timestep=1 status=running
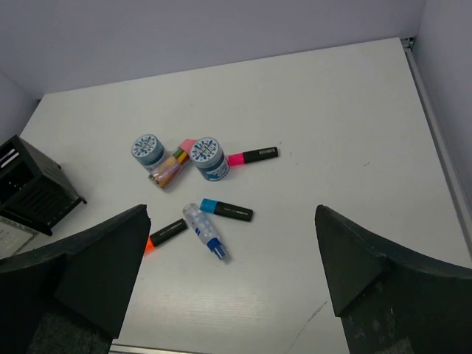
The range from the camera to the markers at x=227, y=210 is 0.55 m.
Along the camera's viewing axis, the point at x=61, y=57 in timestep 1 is 0.84 m out.
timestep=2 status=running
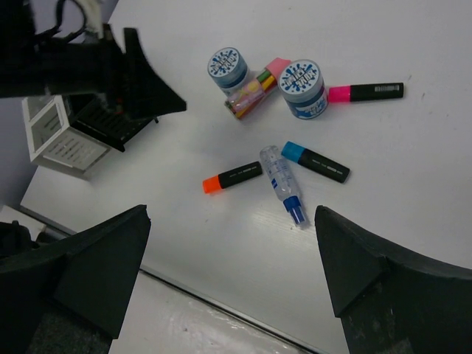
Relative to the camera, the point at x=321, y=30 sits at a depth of 0.52 m.
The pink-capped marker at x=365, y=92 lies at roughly 0.43 m from the camera.
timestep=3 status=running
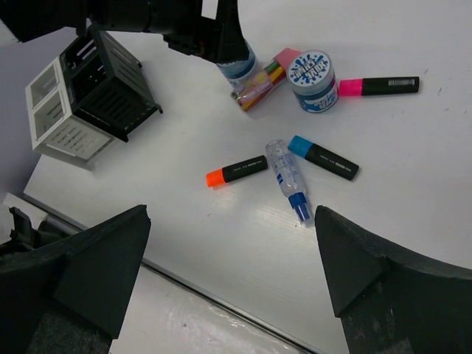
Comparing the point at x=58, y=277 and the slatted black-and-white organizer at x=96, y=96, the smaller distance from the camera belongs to the point at x=58, y=277.
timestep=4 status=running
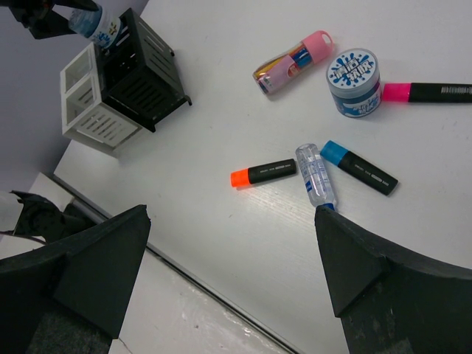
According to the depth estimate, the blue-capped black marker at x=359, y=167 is 0.37 m from the camera.
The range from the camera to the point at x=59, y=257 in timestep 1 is 0.08 m.
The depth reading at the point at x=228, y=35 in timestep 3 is 0.37 m.
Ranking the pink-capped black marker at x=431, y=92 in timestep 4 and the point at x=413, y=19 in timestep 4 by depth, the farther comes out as the point at x=413, y=19 in timestep 4.
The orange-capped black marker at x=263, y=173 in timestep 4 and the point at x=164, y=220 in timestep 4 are 0.21 m apart.
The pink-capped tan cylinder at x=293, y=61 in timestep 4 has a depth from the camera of 0.46 m.
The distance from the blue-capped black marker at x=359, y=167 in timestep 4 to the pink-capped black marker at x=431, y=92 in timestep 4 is 0.13 m.
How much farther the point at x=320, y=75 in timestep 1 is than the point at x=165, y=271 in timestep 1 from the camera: 0.16 m.
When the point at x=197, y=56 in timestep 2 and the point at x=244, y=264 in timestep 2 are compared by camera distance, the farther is the point at x=197, y=56 in timestep 2.
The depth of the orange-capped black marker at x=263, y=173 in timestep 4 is 0.44 m.
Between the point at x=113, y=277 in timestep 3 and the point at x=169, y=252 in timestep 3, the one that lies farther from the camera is the point at x=169, y=252 in timestep 3.
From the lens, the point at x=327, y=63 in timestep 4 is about 0.47 m away.
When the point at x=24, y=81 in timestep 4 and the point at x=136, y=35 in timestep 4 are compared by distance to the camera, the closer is the point at x=136, y=35 in timestep 4.
